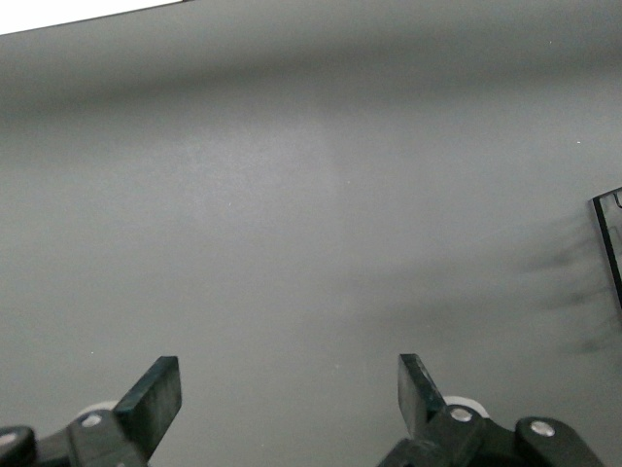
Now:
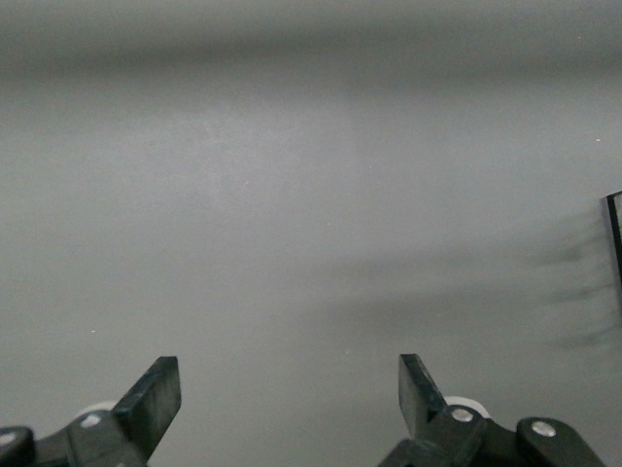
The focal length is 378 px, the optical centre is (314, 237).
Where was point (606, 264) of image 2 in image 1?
[599, 267]
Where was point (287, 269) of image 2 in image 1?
[273, 285]
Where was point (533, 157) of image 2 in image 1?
[512, 162]
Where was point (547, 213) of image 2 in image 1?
[532, 218]
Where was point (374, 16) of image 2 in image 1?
[344, 36]
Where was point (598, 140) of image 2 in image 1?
[579, 142]
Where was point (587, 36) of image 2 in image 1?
[558, 40]
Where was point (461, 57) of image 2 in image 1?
[432, 70]
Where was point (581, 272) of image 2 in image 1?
[573, 277]
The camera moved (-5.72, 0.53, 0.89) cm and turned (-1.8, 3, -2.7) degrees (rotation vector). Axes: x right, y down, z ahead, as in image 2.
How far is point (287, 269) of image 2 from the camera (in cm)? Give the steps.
Same point in image 1: (273, 285)
Lens distortion: small
With the camera's turn undone = (273, 285) rotated by (1.8, -3, 2.7) degrees = (251, 271)
Disparity in x = 251 - 287 = -36 px
Pixels from centre = 251 - 314 = -63 px
Depth = (focal length × move right - pixels from centre × move ahead) / disparity = (378 × (-5.72) - (-63) × 0.89) / (-36) = (-2162.16 - (-56.07)) / (-36) = -2106.09 / (-36) = 58.5 cm
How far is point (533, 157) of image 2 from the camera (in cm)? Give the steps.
Same point in image 1: (512, 162)
Lens distortion: small
With the camera's turn undone = (512, 162) rotated by (1.8, -3, 2.7) degrees = (492, 160)
Disparity in x = 492 - 533 = -41 px
Pixels from centre = 492 - 314 = 178 px
Depth = (focal length × move right - pixels from centre × move ahead) / disparity = (378 × (-5.72) - 178 × 0.89) / (-41) = (-2162.16 - 158.42) / (-41) = -2320.58 / (-41) = 56.6 cm
